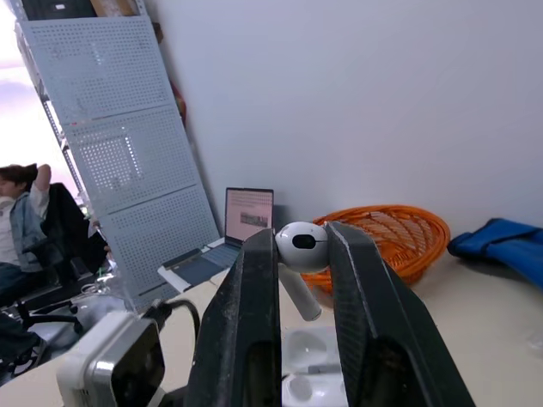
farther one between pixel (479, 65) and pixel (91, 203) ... pixel (91, 203)
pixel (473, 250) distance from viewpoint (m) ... 0.53
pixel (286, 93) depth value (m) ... 0.91
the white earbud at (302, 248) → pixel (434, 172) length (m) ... 0.63
